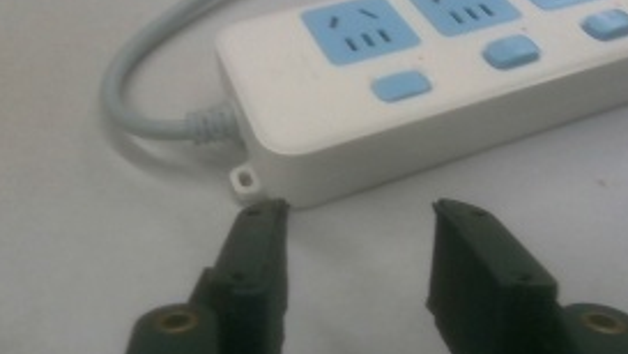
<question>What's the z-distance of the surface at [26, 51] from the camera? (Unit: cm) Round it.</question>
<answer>around 23 centimeters</answer>
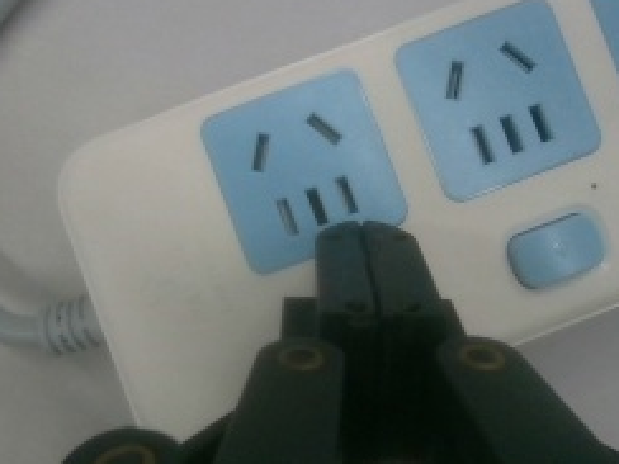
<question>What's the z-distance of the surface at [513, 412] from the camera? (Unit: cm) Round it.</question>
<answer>around 6 centimeters</answer>
